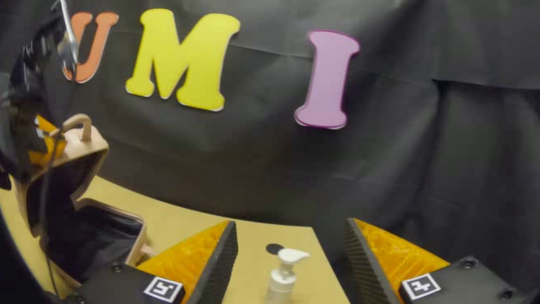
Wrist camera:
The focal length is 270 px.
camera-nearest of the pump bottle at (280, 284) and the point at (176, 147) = The pump bottle at (280, 284).
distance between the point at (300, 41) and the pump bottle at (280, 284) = 0.757 m.
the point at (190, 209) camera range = 0.921 m.
